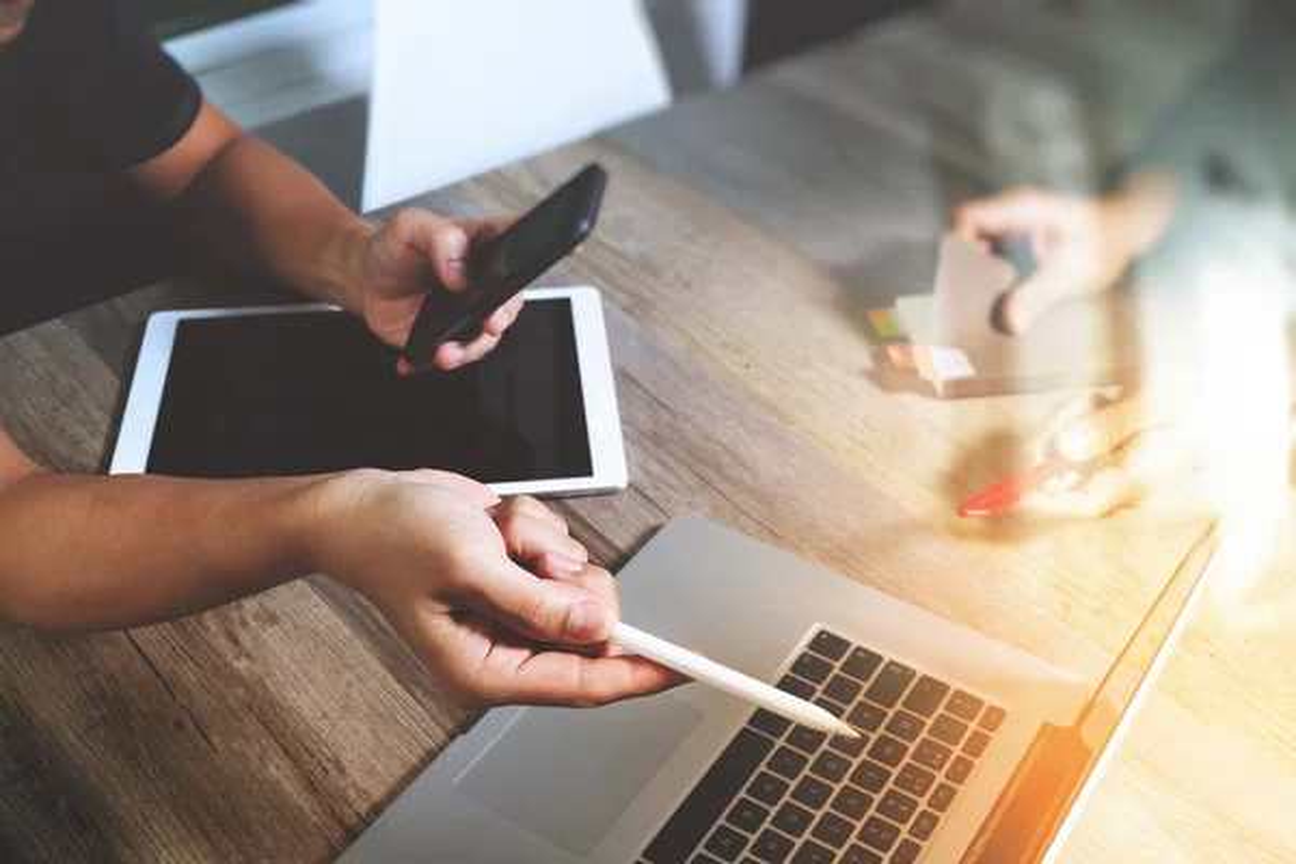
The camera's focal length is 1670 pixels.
Query: Which is nearer to us in this shot, the laptop trackpad @ 577,765 or the white tablet @ 374,409?
Result: laptop trackpad
Query: Roughly how long would you say the laptop trackpad @ 577,765 is? Give it in cm. A rough figure will do. Just the number.
Result: 10
Query: Tell me the distance between the white tablet @ 374,409 and the black smartphone @ 508,264. Give it in cm. A rough figure will do. Just the number.
Result: 10
Query: The black smartphone @ 508,264 — depth? Give it in cm. A rough figure will do. Just the number.
Result: 81
